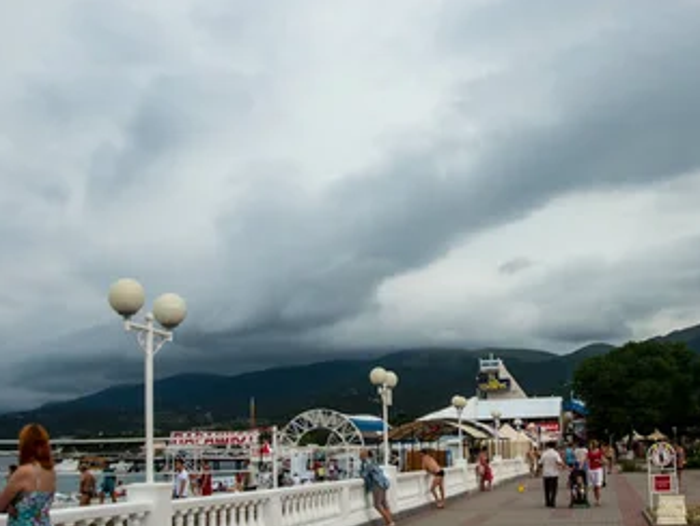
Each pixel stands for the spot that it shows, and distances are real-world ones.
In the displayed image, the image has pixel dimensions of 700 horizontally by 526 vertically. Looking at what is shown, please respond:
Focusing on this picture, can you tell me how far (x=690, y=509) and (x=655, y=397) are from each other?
2337 inches

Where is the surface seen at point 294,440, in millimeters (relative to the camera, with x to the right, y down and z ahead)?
(-2638, 8526, 43198)

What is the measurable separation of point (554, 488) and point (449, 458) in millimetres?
22180

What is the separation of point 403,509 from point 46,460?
1636 cm

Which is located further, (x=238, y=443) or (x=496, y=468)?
(x=238, y=443)

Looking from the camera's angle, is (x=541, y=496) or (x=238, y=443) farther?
(x=238, y=443)

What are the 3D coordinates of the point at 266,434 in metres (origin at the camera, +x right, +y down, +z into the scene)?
(-4.83, 10.02, 52.82)

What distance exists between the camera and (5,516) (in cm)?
729

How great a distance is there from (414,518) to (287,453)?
2688 centimetres

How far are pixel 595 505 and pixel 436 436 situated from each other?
17.6 metres

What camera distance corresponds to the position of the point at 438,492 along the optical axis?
81.1ft

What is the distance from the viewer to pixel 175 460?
66.8 metres

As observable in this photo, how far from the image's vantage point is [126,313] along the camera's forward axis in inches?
415

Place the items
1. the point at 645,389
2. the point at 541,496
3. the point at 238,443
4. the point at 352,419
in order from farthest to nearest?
the point at 645,389, the point at 238,443, the point at 352,419, the point at 541,496

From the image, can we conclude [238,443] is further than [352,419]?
Yes

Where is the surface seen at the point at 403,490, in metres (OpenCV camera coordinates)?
(1.35, 5.70, 22.32)

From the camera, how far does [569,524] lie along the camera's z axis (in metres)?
17.8

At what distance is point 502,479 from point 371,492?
2566cm

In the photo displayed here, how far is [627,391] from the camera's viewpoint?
76.6 metres

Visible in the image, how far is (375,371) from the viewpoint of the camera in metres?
22.9

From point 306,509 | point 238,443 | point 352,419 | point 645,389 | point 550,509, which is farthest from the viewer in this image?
point 645,389

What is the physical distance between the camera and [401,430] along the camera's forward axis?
121ft

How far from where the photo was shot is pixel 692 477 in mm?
37544
